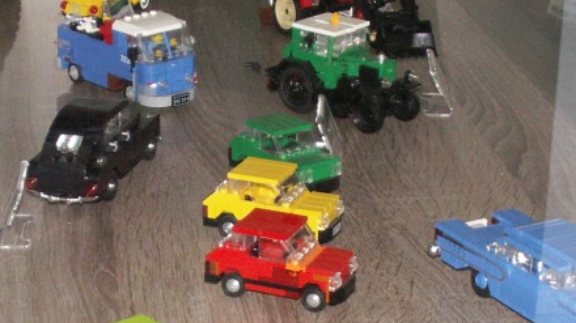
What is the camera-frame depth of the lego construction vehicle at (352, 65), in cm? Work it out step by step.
Edges: (267, 82), (419, 83)
Real span across the view ≈ 11.2 cm
Span in pixels = sqrt((419 - 267)^2 + (83 - 82)^2) = 152 px
Focal length ≈ 1590 px
Distance from the camera = focal length * real span / span in pixels = 1590 * 11.2 / 152 = 117.2 cm
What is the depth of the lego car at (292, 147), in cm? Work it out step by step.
Edges: (229, 143), (341, 173)
Real span across the view ≈ 7.7 cm
Span in pixels = sqrt((341 - 229)^2 + (173 - 143)^2) = 116 px
Distance from the camera = focal length * real span / span in pixels = 1590 * 7.7 / 116 = 105.5 cm
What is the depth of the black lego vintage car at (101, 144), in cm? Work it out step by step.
Edges: (33, 156), (154, 156)
Real span across the view ≈ 7.9 cm
Span in pixels = 154 - 33 = 121 px
Distance from the camera = focal length * real span / span in pixels = 1590 * 7.9 / 121 = 103.8 cm
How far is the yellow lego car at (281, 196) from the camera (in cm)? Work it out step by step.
Edges: (202, 203), (343, 213)
Real span across the view ≈ 8.5 cm
Span in pixels = sqrt((343 - 202)^2 + (213 - 203)^2) = 141 px
Distance from the camera = focal length * real span / span in pixels = 1590 * 8.5 / 141 = 95.9 cm
